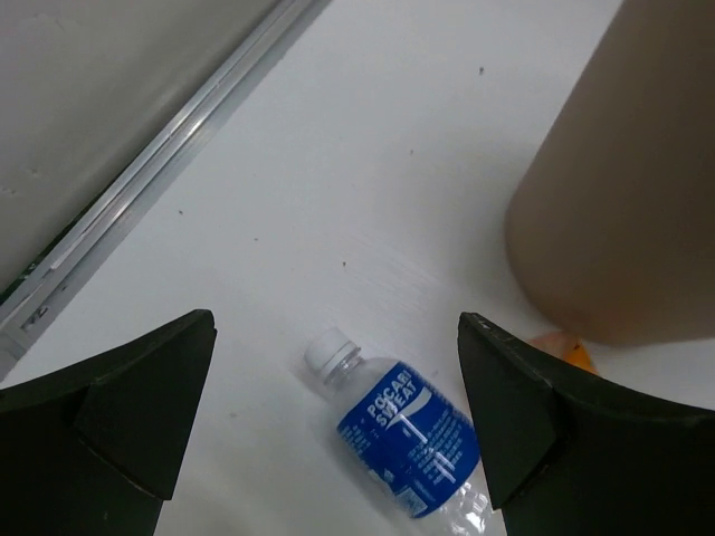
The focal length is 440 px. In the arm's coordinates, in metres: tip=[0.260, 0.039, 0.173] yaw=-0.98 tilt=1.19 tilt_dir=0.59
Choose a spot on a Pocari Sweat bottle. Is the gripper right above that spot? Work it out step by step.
Pocari Sweat bottle: at (416, 443)
Spot straight below the gripper: (341, 362)
Error right in the picture: about 0.041 m
Error up in the picture: about -0.045 m
Picture right, in the arm's axes = (cos(yaw), sin(yaw)) = (cos(-0.98), sin(-0.98)) = (0.557, -0.830)
Picture up, in the arm's axes = (-sin(yaw), cos(yaw)) = (0.830, 0.557)
Move = error right * picture right + error up * picture up = 0.041 * (0.557, -0.830) + (-0.045) * (0.830, 0.557) = (-0.015, -0.059) m
Target = tip + move = (0.260, 0.039) + (-0.015, -0.059) = (0.245, -0.020) m
Length of the move = sqrt((-0.015)^2 + (-0.059)^2) = 0.061 m
Lined up (within 0.02 m)? 0.061 >= 0.02, so no
